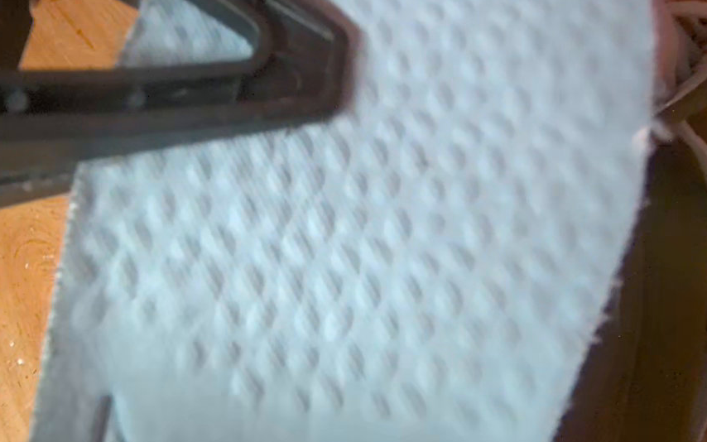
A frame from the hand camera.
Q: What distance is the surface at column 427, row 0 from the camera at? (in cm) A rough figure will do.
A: Estimated at 9 cm.
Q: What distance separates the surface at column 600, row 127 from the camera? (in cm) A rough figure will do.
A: It's 9 cm away.
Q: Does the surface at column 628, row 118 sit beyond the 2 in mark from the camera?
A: yes
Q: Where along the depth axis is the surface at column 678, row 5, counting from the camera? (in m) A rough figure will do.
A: The depth is 0.17 m.
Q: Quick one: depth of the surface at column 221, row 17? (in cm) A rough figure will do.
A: 8 cm from the camera.
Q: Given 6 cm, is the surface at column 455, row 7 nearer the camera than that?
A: no
